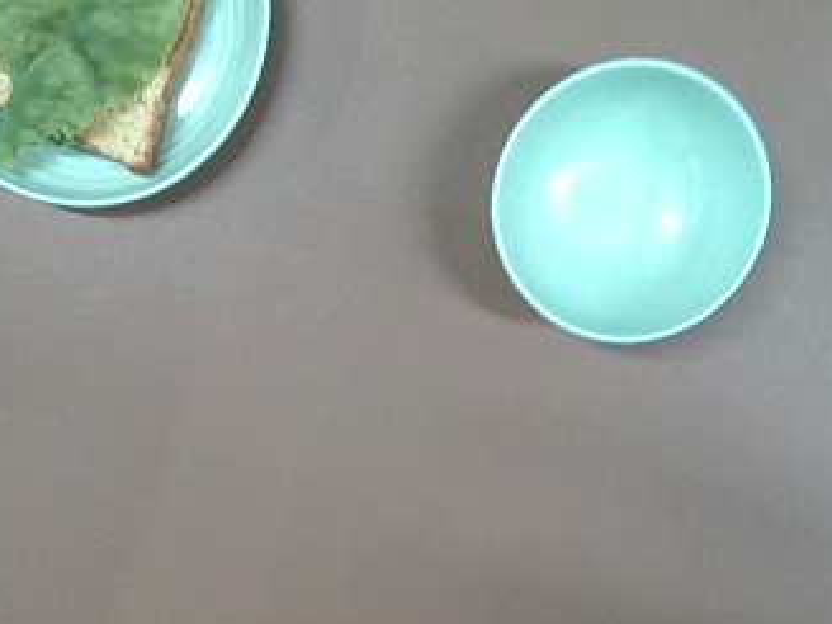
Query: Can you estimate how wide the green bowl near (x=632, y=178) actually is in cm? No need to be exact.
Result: 13 cm.
